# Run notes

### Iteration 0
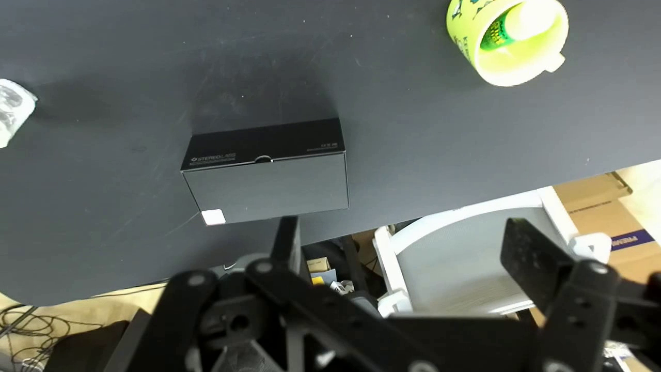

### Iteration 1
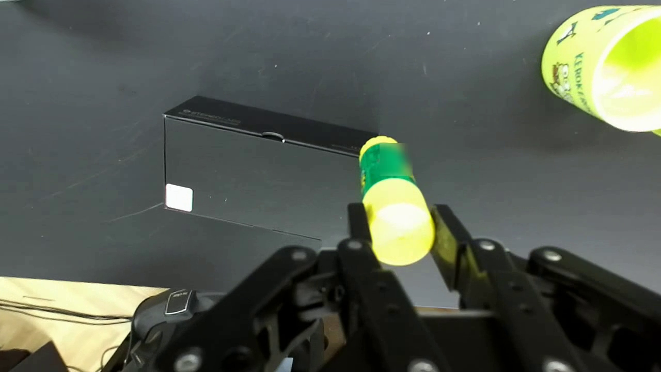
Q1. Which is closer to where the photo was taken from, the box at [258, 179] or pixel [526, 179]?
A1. The box at [258, 179], I think.

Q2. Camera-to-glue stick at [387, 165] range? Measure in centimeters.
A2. 19.2 centimeters from the camera.

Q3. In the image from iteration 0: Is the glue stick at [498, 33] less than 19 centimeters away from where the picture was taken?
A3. Nope.

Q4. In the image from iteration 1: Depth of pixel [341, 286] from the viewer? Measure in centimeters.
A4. 11.9 centimeters or so.

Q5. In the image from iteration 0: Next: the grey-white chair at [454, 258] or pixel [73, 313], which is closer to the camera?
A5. The grey-white chair at [454, 258], I think.

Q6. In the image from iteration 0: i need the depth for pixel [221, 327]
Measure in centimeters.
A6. Pixel [221, 327] sits about 11.1 centimeters away.

